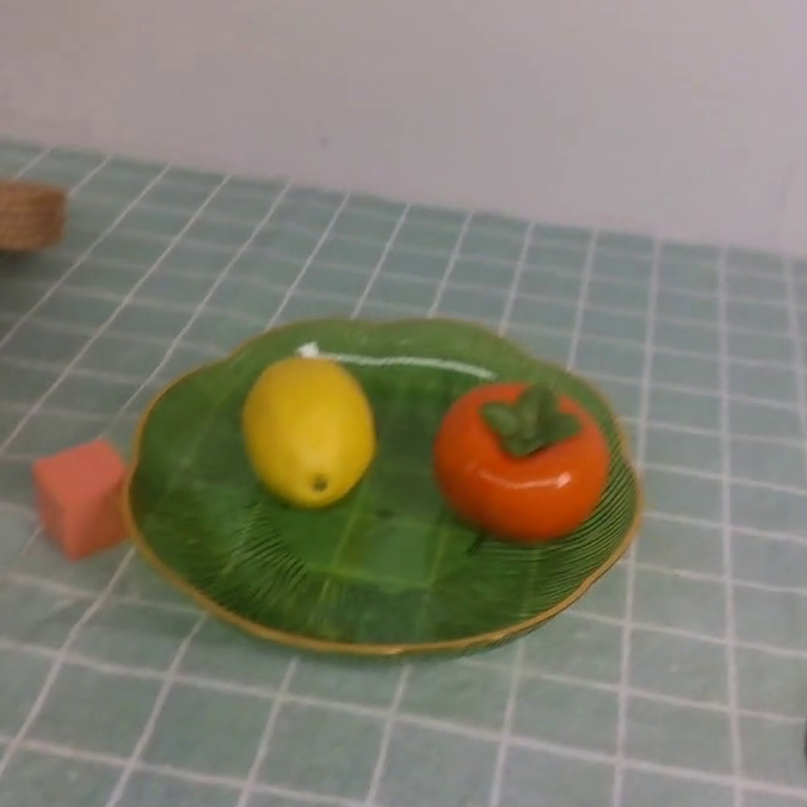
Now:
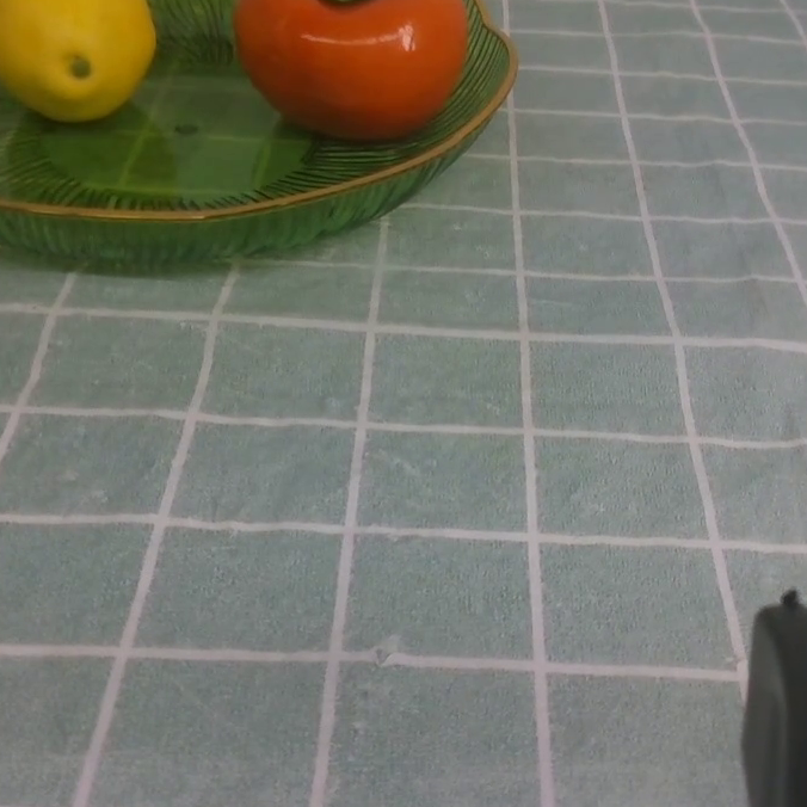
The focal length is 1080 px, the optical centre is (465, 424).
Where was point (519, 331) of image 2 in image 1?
[616, 755]
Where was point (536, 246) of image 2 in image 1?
[639, 662]
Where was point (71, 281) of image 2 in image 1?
[292, 667]
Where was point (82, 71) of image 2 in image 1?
[321, 486]
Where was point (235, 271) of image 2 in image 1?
[409, 665]
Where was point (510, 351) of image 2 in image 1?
[607, 774]
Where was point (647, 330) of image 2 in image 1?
[716, 766]
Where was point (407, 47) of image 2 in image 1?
[561, 489]
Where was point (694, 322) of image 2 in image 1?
[754, 763]
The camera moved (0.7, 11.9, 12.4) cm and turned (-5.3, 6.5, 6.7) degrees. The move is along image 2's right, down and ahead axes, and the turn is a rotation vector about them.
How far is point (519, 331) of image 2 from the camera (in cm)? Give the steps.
In image 1: (616, 755)
Lens distortion: small
Without the rotation = (616, 755) rotated by (5.3, -6.5, -6.7) degrees = (521, 634)
Shift in y = 634 - 331 = 303 px
Pixels from centre = 634 - 424 = 210 px
Depth = (focal length * move down - pixels from centre * move ahead) / shift = (1080 * 11.9 - 210 * 12.4) / 303 = (12852 - 2604) / 303 = 10248 / 303 = 33.8 cm
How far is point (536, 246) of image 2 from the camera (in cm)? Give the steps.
In image 1: (639, 662)
Lens distortion: small
Without the rotation = (639, 662) rotated by (5.3, -6.5, -6.7) degrees = (534, 543)
Shift in y = 543 - 246 = 297 px
Pixels from centre = 543 - 424 = 119 px
Depth = (focal length * move down - pixels from centre * move ahead) / shift = (1080 * 11.9 - 119 * 12.4) / 297 = (12852 - 1475.6) / 297 = 11376.4 / 297 = 38.3 cm
